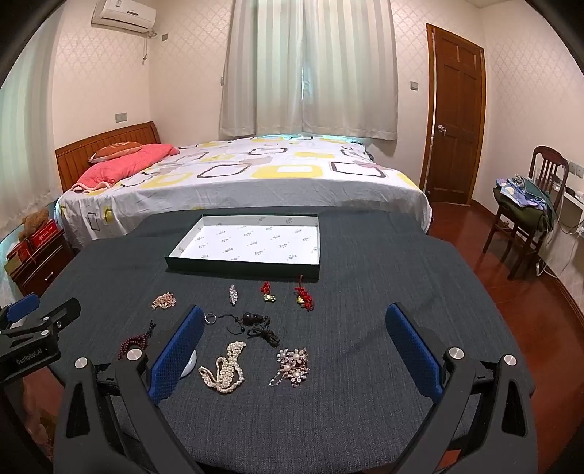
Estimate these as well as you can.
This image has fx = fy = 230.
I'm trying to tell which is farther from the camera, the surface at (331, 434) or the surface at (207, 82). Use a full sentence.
Ranking the surface at (331, 434) and the surface at (207, 82) by depth, the farther comes out as the surface at (207, 82).
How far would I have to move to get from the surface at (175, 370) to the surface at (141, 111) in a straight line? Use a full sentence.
The actual distance between the surface at (175, 370) and the surface at (141, 111) is close to 2.63 meters.
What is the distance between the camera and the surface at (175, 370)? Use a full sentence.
From where the picture was taken, the surface at (175, 370) is about 0.07 meters away.
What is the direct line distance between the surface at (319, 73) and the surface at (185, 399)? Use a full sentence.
The surface at (185, 399) lies at a distance from the surface at (319, 73) of about 2.15 meters.
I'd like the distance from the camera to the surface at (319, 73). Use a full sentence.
The surface at (319, 73) appears at a camera distance of 1.50 meters.
